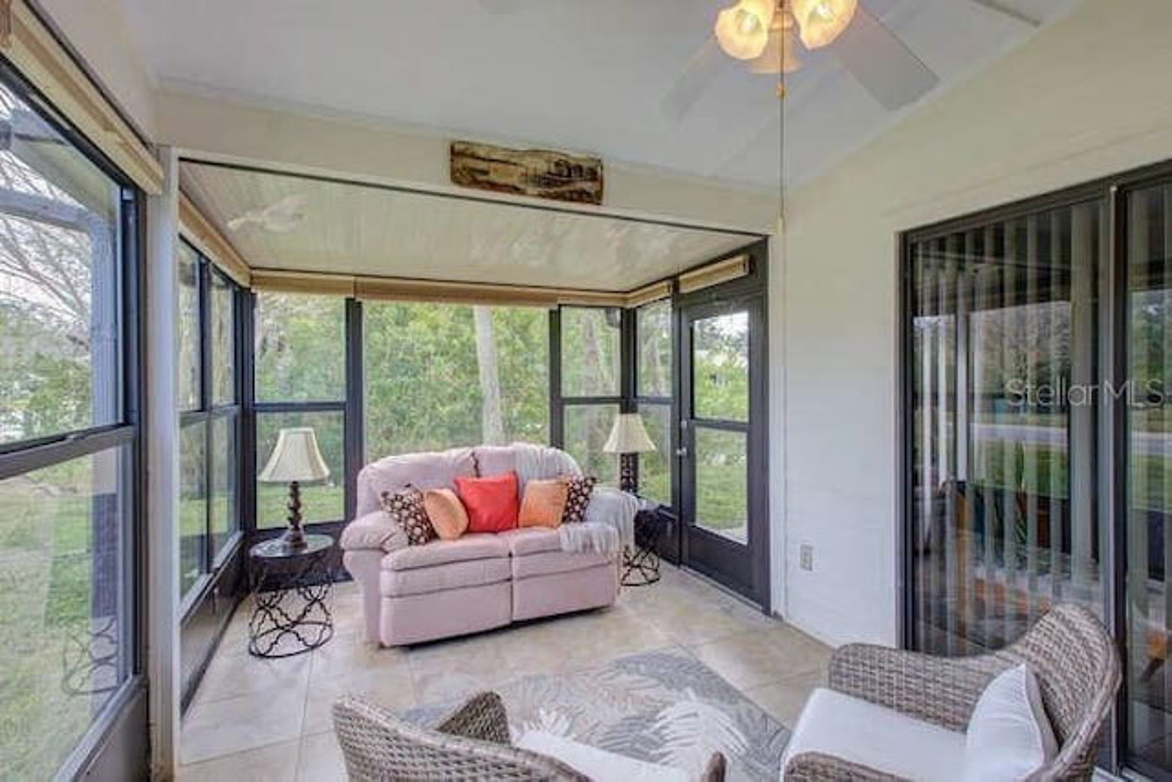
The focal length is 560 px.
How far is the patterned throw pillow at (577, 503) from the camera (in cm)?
376.8
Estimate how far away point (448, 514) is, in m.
3.438
